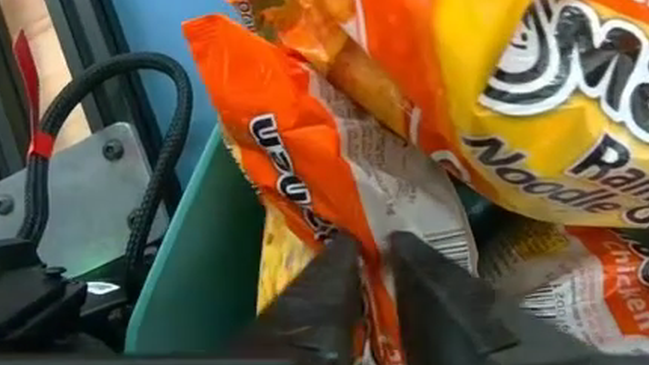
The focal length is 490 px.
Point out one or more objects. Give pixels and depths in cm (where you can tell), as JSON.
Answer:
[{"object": "teal bin", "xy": [189, 242]}, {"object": "orange noodle packet", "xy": [295, 178], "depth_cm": 10.6}]

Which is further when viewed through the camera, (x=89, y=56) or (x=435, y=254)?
(x=89, y=56)

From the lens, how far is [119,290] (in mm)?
177

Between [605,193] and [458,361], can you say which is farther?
[605,193]

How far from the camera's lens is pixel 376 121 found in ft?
0.342

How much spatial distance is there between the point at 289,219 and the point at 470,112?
49 mm

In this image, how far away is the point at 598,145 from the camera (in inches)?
3.26

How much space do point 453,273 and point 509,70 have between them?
0.036 meters

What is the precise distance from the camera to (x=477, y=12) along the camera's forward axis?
7.7 cm

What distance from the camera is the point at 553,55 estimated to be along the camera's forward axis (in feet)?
0.267

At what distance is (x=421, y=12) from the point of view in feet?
0.264

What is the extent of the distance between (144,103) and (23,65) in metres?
0.065

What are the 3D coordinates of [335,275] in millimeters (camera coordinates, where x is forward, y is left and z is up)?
(82, -2, -15)

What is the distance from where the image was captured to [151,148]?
20.4 centimetres

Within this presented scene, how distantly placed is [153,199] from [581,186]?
14.0cm

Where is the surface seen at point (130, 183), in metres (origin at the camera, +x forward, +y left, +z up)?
(0.192, 0.076, 0.000)

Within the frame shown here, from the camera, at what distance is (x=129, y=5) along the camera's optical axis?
0.221 m

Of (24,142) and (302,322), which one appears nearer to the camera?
(302,322)
